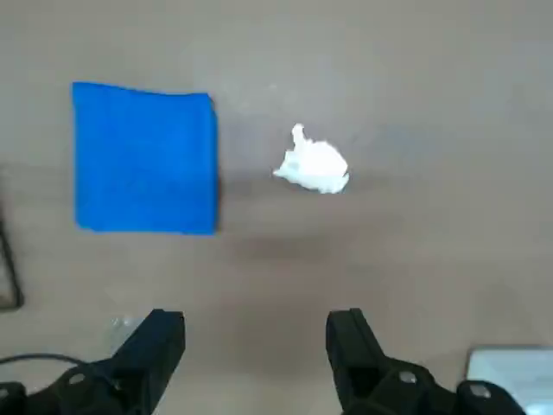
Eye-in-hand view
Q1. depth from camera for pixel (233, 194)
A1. 46.5 cm.

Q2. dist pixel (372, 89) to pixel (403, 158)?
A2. 10.3 cm.

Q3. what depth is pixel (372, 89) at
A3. 44.1 cm.

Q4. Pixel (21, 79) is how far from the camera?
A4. 42.5 cm.

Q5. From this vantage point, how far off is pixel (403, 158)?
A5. 46.2 cm.

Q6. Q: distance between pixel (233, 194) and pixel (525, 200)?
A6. 42.0 cm.

